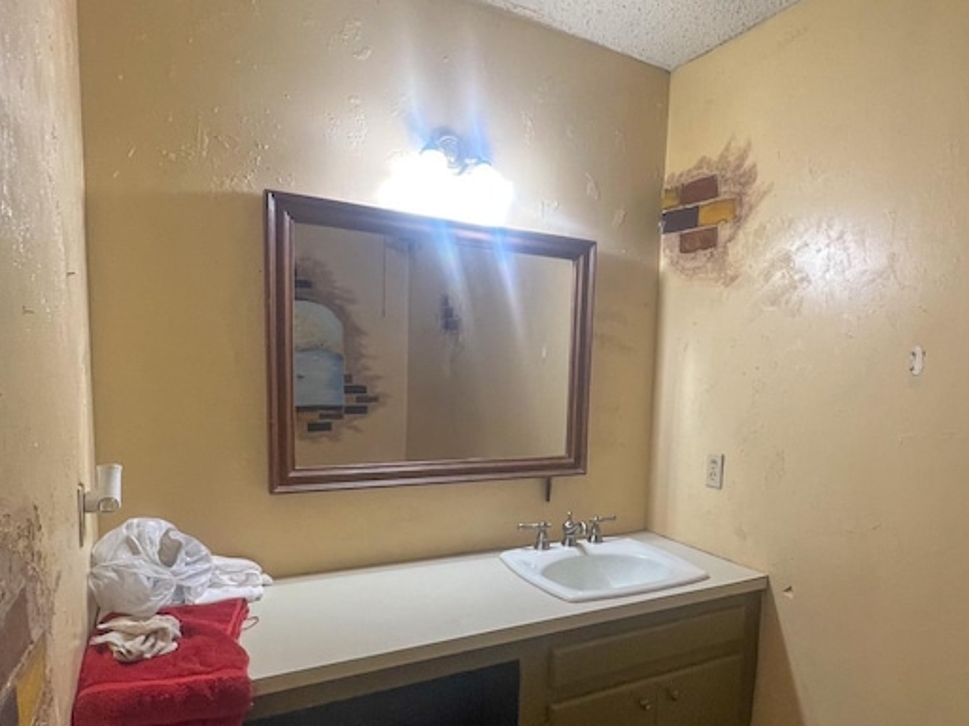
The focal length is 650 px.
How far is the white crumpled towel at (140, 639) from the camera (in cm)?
123.0
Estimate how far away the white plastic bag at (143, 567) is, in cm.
136.3
